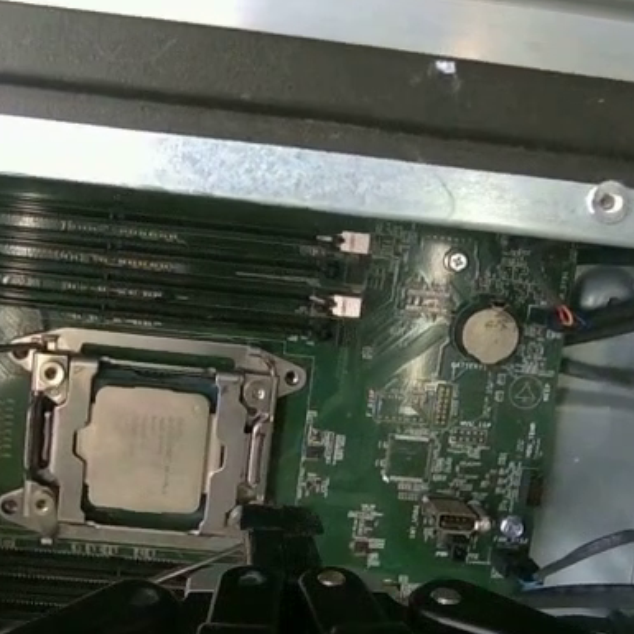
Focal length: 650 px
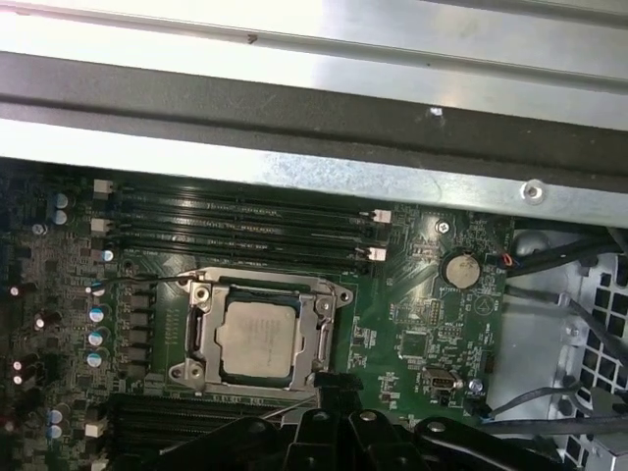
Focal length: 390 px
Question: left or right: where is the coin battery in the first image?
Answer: Right

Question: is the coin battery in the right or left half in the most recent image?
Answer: Right

